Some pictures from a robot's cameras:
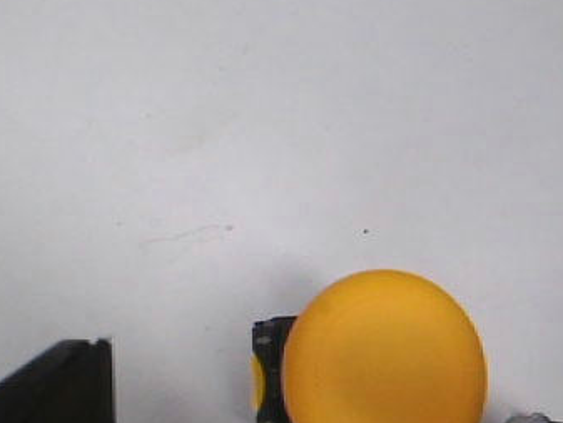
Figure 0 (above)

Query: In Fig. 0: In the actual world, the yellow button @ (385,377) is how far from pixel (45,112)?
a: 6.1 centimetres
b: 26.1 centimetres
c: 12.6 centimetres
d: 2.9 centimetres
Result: c
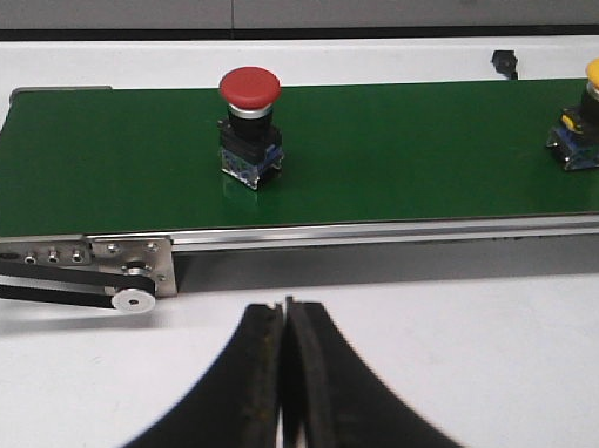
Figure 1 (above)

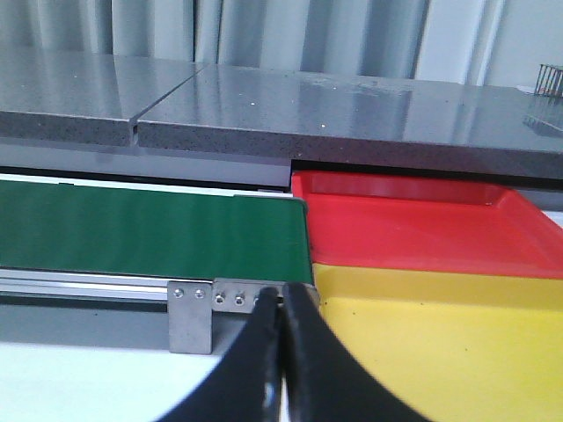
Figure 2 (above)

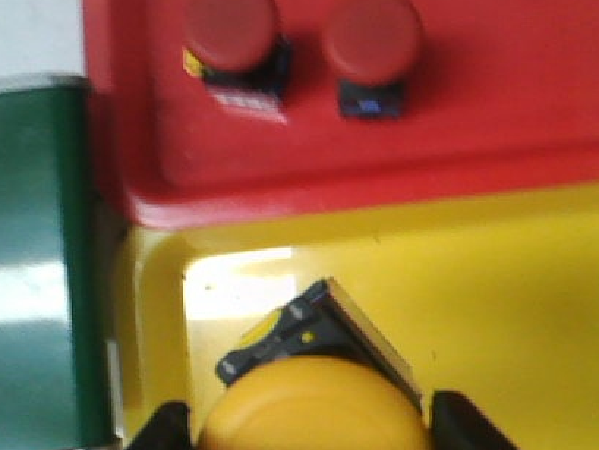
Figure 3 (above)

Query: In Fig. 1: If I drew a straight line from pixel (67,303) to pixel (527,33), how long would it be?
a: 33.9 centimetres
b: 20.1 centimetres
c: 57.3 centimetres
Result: c
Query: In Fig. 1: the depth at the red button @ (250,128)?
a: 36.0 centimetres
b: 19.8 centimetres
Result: a
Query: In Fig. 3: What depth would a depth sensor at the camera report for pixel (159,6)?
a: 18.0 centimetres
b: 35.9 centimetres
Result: b
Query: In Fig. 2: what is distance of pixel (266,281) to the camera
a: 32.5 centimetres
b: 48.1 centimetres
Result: a
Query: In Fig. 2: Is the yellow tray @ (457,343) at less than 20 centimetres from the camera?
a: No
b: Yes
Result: a
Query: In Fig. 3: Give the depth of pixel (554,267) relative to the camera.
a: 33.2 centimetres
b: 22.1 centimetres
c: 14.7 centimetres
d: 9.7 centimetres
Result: a
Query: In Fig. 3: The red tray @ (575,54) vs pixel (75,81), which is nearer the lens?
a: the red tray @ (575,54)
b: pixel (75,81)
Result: b
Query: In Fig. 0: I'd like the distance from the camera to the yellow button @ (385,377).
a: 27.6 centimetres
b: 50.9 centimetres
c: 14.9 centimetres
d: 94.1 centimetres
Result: c
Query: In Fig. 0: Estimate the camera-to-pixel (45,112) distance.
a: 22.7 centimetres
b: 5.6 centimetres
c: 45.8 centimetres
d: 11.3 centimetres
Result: a
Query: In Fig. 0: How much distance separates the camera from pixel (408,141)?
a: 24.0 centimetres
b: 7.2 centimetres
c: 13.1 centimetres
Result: a
